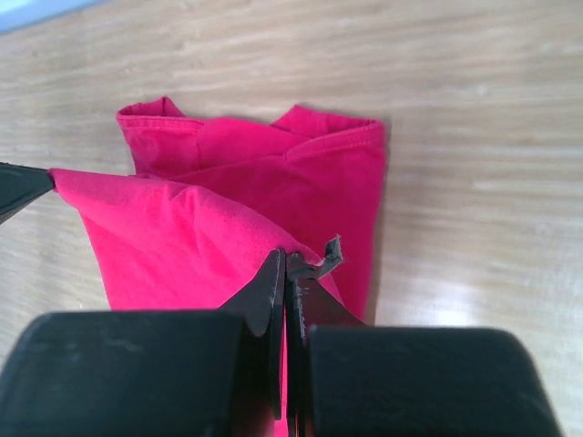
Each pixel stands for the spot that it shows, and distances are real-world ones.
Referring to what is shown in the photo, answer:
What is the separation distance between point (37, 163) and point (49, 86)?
0.09 meters

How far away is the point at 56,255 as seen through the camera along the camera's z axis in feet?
1.39

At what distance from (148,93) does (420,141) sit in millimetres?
240

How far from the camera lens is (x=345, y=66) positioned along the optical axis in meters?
0.23

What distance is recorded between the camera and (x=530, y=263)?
0.19m

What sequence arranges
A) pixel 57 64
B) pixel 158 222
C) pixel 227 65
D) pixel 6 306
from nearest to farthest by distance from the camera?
pixel 158 222, pixel 227 65, pixel 57 64, pixel 6 306

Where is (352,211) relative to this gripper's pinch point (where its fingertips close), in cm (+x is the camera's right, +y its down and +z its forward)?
(4.0, -2.2, 7.5)

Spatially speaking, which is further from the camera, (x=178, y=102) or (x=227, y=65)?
(x=178, y=102)

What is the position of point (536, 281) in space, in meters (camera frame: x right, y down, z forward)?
(0.129, 0.034, 0.187)

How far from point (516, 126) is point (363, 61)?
9.5cm

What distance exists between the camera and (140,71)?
1.046ft

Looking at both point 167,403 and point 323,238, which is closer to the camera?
point 167,403

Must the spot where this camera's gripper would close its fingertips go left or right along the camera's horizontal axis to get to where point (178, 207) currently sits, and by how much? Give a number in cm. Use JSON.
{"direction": "left", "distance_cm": 6.5}

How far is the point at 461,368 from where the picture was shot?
1.24 inches

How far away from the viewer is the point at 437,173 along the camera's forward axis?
0.675 feet

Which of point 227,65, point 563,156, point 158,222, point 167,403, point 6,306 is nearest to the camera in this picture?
point 167,403

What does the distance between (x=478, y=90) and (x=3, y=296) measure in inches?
25.10

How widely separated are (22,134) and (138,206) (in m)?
0.33

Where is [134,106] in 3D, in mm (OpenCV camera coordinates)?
(-139, -97, 310)

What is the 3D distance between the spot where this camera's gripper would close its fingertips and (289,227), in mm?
91

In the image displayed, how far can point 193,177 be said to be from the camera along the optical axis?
0.28m

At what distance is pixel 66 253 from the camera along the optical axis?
0.41 metres

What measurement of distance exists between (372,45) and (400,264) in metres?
0.14

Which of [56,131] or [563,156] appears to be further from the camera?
[56,131]

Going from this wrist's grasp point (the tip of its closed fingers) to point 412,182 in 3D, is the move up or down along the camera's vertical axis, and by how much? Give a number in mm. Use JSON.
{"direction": "up", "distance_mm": 39}

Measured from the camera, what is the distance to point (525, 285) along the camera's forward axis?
0.19 m

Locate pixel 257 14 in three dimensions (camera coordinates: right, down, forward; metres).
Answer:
(-0.025, -0.146, 0.253)
